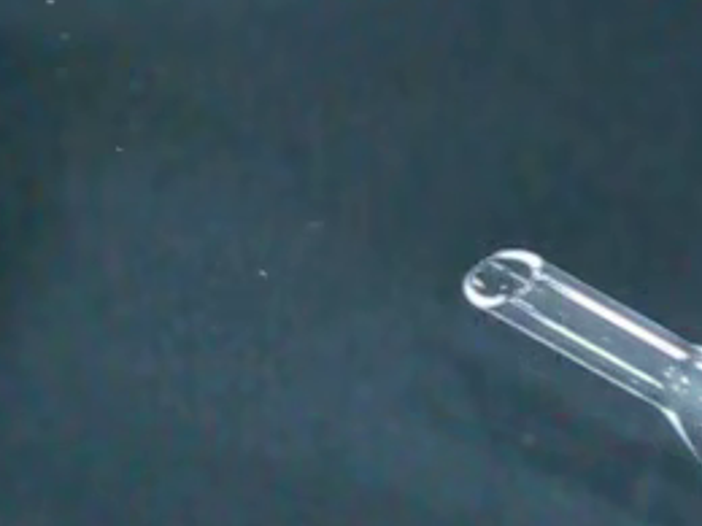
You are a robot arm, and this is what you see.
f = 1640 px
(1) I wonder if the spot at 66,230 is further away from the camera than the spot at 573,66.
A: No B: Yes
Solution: A
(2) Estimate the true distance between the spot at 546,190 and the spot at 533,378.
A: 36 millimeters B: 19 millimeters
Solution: A
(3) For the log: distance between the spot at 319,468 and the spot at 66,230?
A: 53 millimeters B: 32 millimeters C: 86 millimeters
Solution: A
